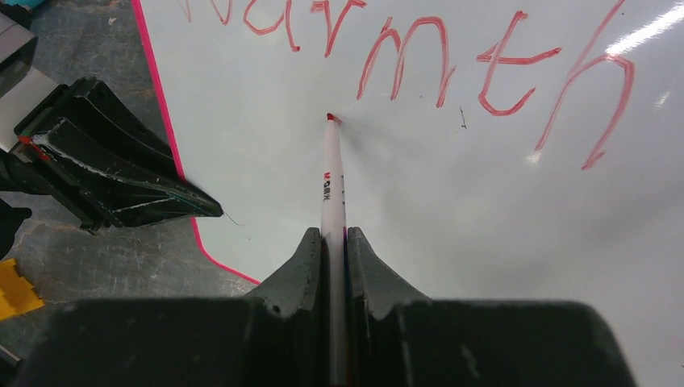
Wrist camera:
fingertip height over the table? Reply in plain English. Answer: The tool tip's height over the table is 19.5 cm.
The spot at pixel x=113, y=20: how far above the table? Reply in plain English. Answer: The spot at pixel x=113, y=20 is 0.0 cm above the table.
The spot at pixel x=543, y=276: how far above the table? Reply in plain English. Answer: Relative to the table, the height of the spot at pixel x=543, y=276 is 12.8 cm.
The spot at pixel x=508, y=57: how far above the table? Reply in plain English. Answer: The spot at pixel x=508, y=57 is 20.5 cm above the table.
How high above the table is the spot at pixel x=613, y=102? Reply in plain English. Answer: Measured up from the table, the spot at pixel x=613, y=102 is at 20.2 cm.
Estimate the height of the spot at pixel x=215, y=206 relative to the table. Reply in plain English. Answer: Relative to the table, the height of the spot at pixel x=215, y=206 is 8.9 cm.
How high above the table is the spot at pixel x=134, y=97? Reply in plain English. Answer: Relative to the table, the height of the spot at pixel x=134, y=97 is 0.0 cm.
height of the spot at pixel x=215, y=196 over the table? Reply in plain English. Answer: The spot at pixel x=215, y=196 is 9.4 cm above the table.
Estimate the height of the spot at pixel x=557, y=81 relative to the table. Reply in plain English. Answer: The spot at pixel x=557, y=81 is 20.3 cm above the table.
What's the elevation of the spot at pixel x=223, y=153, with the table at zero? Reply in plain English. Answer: Measured up from the table, the spot at pixel x=223, y=153 is at 12.7 cm.
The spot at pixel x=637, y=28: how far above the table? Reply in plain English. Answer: The spot at pixel x=637, y=28 is 21.9 cm above the table.
